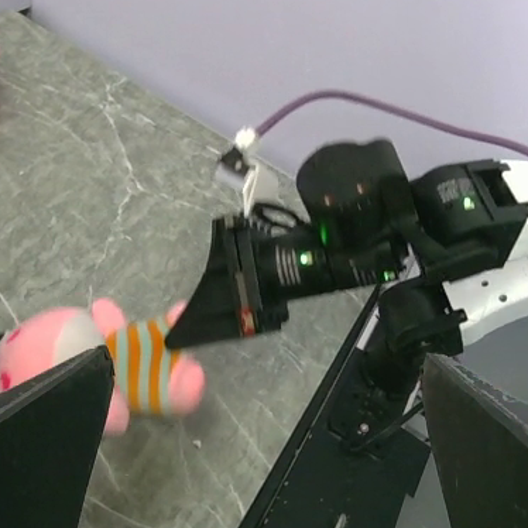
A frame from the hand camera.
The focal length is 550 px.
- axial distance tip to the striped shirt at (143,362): 17 cm
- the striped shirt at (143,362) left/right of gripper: Left
